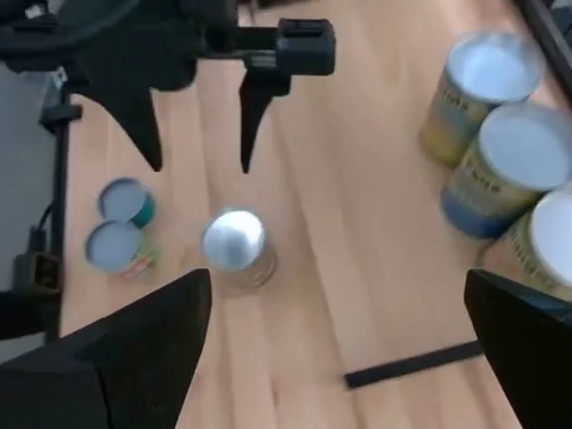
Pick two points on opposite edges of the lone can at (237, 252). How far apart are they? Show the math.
Actual span: about 6.2 cm
Edge pixels: (220, 270), (263, 226)
Span in the image = sqrt((263 - 220)^2 + (270 - 226)^2) = 62 px
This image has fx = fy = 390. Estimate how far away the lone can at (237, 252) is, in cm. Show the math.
Distance = focal length * actual span / span in the image = 390 * 6.2 / 62 = 39.0 cm
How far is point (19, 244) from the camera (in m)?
1.385
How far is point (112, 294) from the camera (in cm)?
47.6
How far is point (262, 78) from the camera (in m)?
0.220
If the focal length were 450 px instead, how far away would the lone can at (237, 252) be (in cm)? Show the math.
Distance = focal length * actual span / span in the image = 450 * 6.2 / 62 = 45.0 cm
